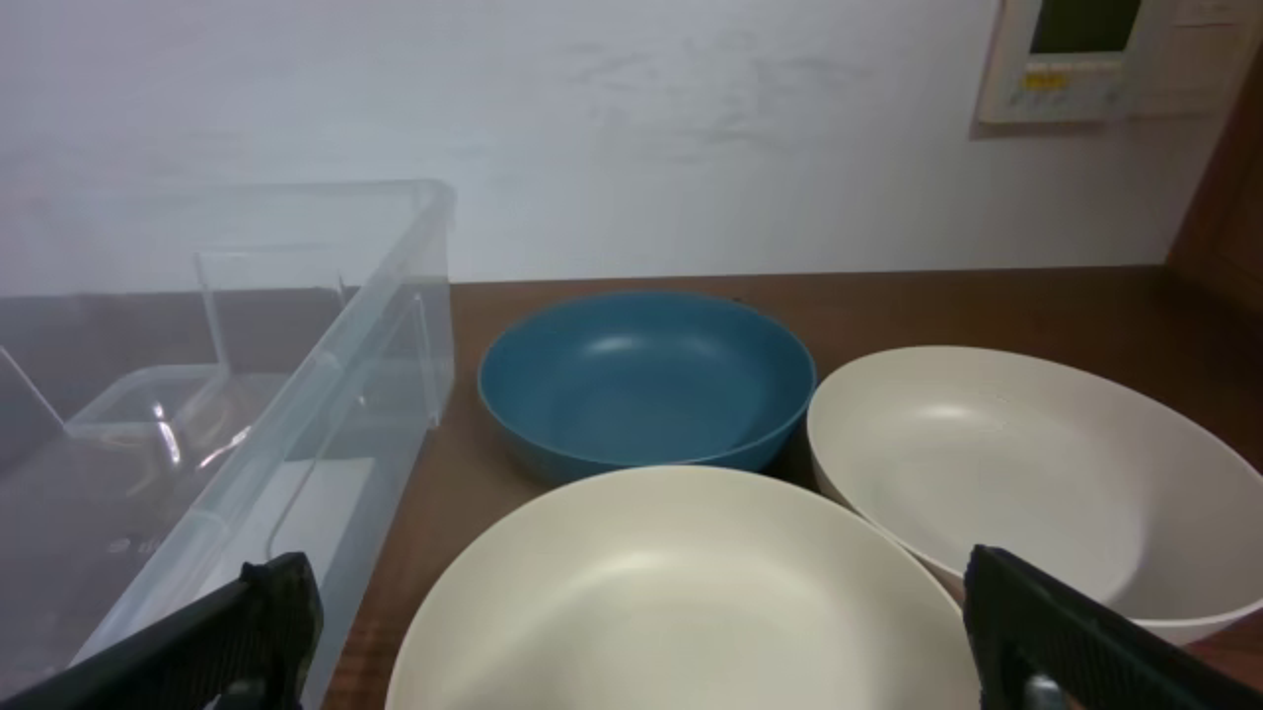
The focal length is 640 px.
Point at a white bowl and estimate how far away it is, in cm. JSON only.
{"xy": [681, 588], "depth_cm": 28.8}
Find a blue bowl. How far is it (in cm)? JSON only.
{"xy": [646, 377], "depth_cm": 45.8}
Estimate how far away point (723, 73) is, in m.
0.52
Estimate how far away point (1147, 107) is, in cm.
52.2
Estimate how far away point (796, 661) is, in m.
0.26
